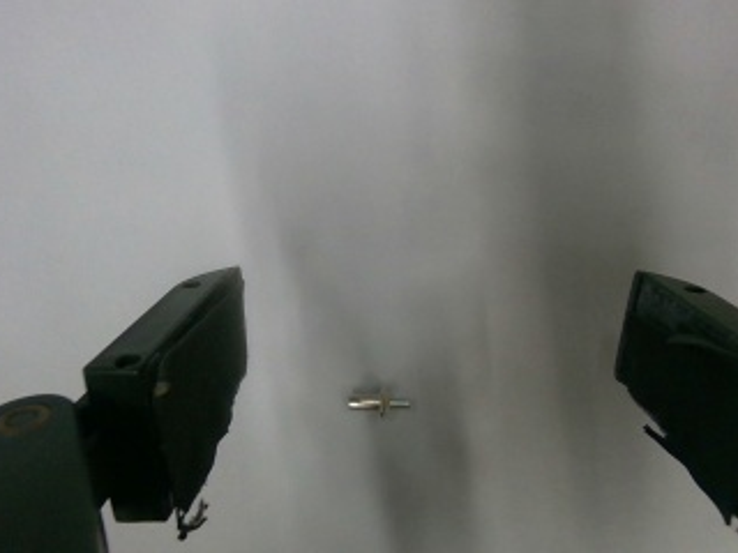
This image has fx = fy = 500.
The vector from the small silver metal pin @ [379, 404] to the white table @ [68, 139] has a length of 11 cm.
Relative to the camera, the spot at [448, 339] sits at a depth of 14 cm.
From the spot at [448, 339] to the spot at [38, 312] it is 11 cm.
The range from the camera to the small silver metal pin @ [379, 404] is 15 cm.
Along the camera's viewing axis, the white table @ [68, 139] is 13 cm out.
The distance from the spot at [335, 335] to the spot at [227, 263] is 4 cm.
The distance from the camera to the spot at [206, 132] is 13 cm.
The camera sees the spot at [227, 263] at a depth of 14 cm.
